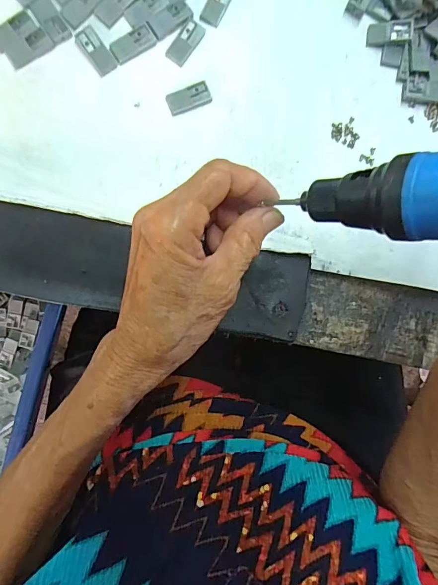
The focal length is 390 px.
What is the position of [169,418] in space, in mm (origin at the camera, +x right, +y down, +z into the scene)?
(-38, 96, 298)

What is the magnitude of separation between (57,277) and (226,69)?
0.563 ft

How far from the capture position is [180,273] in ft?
0.575

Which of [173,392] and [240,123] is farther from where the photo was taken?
[173,392]

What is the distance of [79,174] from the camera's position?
24.0 cm

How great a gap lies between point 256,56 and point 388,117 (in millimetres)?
98

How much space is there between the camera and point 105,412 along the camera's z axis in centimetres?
19.3

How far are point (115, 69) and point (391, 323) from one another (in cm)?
24.8

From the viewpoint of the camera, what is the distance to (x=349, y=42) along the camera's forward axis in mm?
269

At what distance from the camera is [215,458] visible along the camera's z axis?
9.97 inches

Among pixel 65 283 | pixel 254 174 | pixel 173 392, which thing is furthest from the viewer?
pixel 173 392

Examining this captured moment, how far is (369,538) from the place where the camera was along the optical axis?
8.62 inches

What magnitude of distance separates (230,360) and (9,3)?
0.312 metres

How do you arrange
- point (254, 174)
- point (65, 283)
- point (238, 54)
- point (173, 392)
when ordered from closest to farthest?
point (254, 174)
point (65, 283)
point (238, 54)
point (173, 392)

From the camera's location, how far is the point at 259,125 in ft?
0.849

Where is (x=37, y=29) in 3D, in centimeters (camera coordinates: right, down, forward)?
(-11.1, -16.1, 23.9)

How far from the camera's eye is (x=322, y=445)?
0.308 m

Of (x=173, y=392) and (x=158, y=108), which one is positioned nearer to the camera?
(x=158, y=108)

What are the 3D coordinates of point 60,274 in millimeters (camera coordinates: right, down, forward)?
(-95, -11, 233)

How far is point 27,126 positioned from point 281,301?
7.55 inches

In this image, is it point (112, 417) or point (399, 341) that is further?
point (399, 341)

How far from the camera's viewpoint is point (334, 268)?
10.24 inches

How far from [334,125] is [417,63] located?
74 mm
